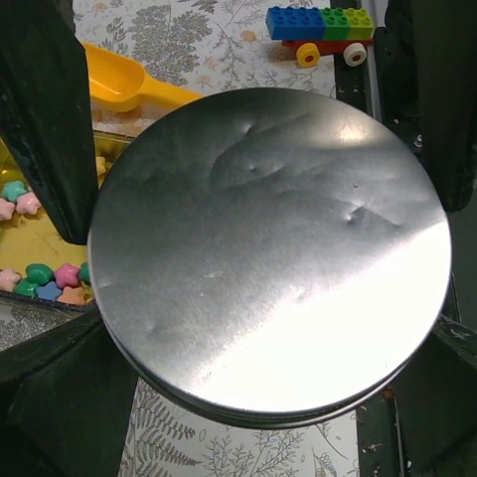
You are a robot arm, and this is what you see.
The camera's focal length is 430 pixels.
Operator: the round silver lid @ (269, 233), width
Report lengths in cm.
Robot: 7.9
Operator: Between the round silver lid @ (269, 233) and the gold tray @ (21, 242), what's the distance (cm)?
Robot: 40.3
